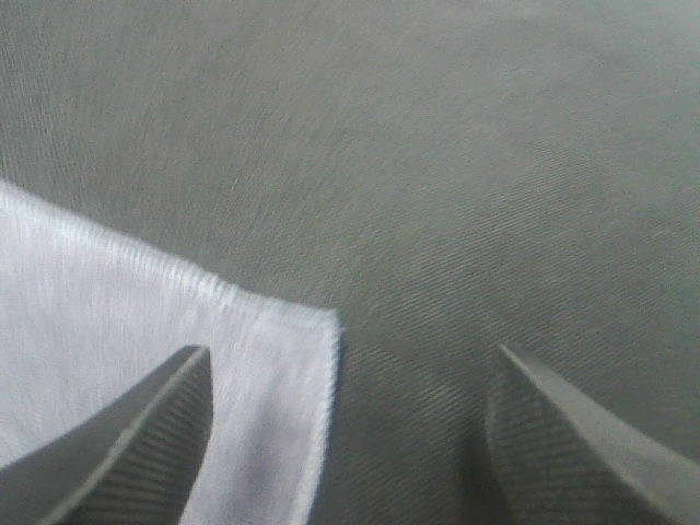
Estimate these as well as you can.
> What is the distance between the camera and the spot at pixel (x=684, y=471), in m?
0.072 metres
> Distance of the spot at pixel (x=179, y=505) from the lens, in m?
0.100 metres
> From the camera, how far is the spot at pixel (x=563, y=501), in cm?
8.6 centimetres
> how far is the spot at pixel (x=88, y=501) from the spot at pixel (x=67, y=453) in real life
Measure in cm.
1.3 centimetres
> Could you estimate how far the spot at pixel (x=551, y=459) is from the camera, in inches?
3.6 inches
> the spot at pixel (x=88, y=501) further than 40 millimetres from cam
Yep
